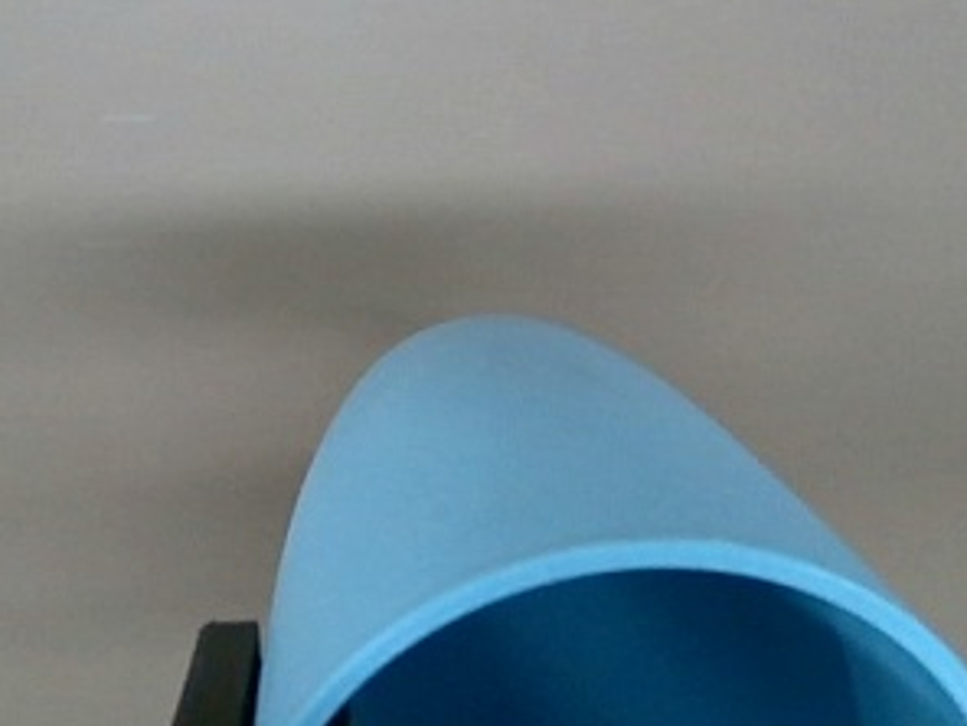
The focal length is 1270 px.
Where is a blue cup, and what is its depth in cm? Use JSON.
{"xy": [589, 645], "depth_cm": 21.1}
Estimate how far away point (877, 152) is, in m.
0.333
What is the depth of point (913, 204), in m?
0.336
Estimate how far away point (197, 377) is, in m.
0.336
